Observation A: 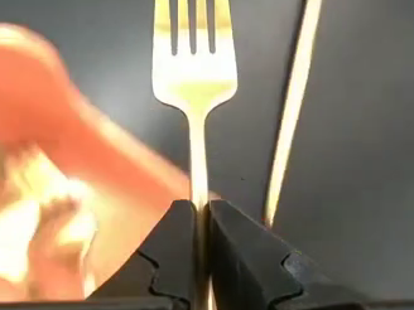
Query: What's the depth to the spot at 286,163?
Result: 195 millimeters or so.
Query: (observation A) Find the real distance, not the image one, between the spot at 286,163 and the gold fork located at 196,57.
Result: They're about 91 millimeters apart.
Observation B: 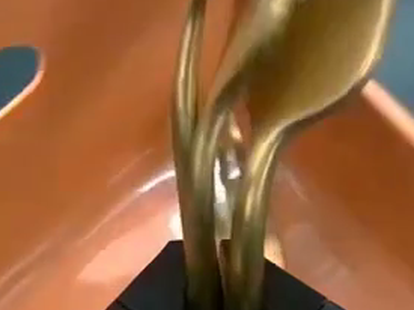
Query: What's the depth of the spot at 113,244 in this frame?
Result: 143 millimeters, roughly.
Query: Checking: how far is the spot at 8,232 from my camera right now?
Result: It's about 137 millimeters away.
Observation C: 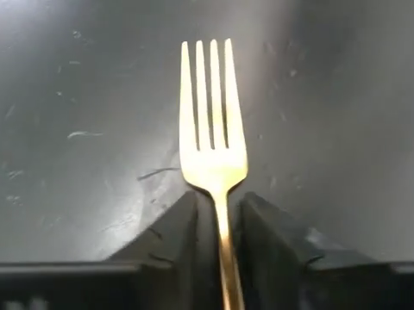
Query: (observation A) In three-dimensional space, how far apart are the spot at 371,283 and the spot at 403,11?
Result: About 139 millimeters.
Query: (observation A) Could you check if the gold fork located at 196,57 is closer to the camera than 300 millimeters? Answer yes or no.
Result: Yes.
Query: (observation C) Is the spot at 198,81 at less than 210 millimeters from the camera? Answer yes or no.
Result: Yes.
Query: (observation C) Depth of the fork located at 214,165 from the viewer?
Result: It's 91 millimeters away.
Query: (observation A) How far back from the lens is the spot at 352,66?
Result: The spot at 352,66 sits about 211 millimeters away.
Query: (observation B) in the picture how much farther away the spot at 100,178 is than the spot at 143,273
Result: The gap is 60 millimeters.
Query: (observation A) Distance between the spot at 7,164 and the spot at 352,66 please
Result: ~169 millimeters
